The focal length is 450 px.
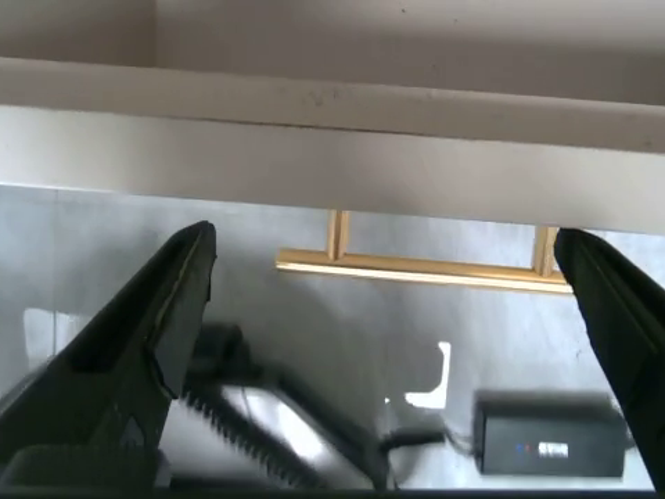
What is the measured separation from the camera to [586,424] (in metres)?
0.679

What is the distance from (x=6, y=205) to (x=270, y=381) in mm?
559

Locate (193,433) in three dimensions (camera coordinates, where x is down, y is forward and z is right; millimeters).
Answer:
(187, 464, -141)

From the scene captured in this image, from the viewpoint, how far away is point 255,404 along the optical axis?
45.5cm

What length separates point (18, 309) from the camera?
2.421 ft

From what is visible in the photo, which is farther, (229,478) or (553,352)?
(553,352)

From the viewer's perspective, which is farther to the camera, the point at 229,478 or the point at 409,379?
the point at 409,379

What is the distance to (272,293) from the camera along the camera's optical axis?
71.2 centimetres

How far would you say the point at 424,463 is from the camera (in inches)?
29.34

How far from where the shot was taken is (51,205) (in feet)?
2.362

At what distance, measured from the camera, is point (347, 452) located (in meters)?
0.470

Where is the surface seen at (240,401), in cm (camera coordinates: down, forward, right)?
(15.2, 45.3, -9.1)

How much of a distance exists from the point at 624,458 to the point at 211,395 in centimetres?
64.0

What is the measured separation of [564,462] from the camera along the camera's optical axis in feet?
2.218

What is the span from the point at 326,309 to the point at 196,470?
304 mm

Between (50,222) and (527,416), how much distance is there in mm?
810

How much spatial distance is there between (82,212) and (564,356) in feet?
2.590

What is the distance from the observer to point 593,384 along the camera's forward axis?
69.3 centimetres

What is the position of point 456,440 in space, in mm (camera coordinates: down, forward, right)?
(314, 728, 205)

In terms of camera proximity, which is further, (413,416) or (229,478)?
(413,416)

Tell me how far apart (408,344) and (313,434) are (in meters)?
0.289
